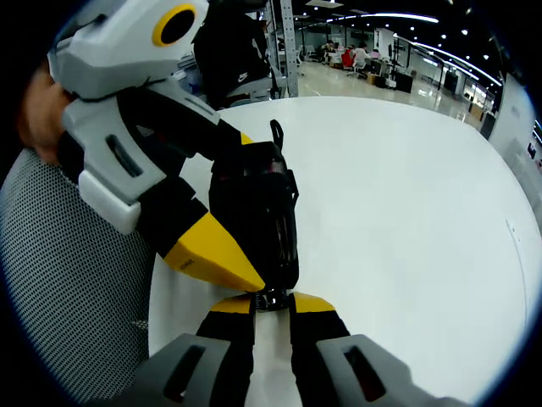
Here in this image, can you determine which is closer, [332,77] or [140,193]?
[140,193]

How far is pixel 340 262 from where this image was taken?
13.5 cm

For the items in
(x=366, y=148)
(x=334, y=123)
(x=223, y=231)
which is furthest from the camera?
(x=334, y=123)

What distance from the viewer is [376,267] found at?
0.13 meters

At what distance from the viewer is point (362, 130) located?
0.26 metres

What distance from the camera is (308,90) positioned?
239.7 cm

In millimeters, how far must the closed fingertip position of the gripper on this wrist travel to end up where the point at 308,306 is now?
41

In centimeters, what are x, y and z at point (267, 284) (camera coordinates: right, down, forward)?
(-0.4, 4.8, 10.8)

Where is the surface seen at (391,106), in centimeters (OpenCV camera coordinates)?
(31.8, -28.0, 34.7)

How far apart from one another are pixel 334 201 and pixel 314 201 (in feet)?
0.07

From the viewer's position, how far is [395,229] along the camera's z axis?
0.15 metres

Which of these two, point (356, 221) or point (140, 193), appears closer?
point (140, 193)

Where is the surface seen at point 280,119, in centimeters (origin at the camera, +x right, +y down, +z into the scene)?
(1.2, -16.6, 29.9)

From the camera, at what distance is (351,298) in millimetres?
116

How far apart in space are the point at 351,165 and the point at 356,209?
0.228 ft

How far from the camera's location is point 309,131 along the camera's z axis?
0.863 feet

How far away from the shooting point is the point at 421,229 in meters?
0.14

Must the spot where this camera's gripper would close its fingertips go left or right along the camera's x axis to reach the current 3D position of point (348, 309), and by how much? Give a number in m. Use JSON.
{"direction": "right", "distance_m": 0.052}

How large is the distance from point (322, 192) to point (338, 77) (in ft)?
13.98

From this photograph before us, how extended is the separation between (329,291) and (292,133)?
22.9 cm

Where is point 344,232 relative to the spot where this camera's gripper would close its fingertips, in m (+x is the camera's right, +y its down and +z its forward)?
(0.059, -0.041, 0.026)

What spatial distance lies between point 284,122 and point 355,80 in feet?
13.74

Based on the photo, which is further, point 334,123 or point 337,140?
point 334,123

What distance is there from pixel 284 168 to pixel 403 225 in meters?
0.14

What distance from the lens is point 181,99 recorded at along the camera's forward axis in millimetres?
96

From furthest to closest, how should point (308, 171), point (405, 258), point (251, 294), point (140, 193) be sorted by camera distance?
point (308, 171), point (405, 258), point (251, 294), point (140, 193)

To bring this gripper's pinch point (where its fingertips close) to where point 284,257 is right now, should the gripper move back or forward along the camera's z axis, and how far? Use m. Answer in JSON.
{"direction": "back", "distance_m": 0.028}
